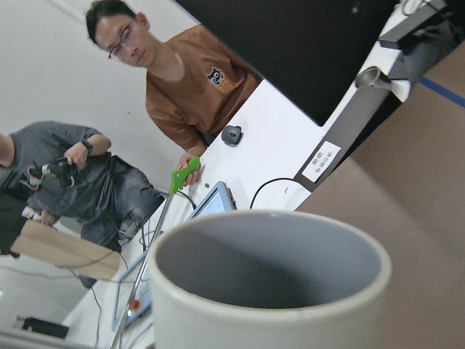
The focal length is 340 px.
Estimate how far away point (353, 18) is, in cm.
50.1
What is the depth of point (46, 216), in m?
1.38
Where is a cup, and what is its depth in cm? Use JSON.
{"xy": [254, 279], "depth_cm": 15.9}
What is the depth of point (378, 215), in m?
0.45
